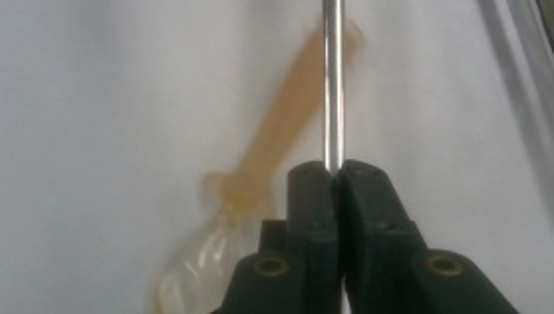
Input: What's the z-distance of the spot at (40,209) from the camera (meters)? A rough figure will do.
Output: 0.16m
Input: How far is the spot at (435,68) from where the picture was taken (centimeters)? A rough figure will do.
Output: 17cm
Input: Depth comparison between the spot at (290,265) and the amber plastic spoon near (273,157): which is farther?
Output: The amber plastic spoon near (273,157)
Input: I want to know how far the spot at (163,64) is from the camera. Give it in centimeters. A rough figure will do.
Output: 17cm
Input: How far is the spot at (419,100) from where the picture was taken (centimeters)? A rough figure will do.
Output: 17cm
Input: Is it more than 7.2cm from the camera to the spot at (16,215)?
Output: Yep
